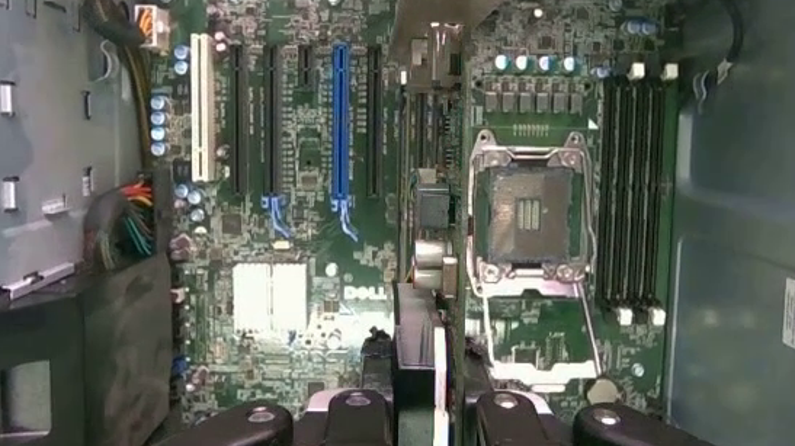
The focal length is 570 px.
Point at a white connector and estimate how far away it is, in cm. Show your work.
Position in the image: (202, 60)
Edge pixels: (201, 33), (205, 180)
Size in pixels = √((205 − 201)² + (180 − 33)²) = 147 px
Real size ≈ 8.5 cm
Distance = focal length × real size ÷ size in pixels = 570 × 8.5 ÷ 147 = 33.0 cm
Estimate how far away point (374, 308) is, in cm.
35.7
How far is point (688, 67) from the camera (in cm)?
33.9
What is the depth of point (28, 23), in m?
0.240
